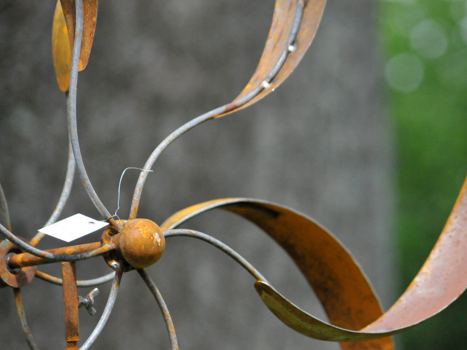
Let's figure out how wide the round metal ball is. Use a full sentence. The real-world width of the round metal ball is close to 1.5in.
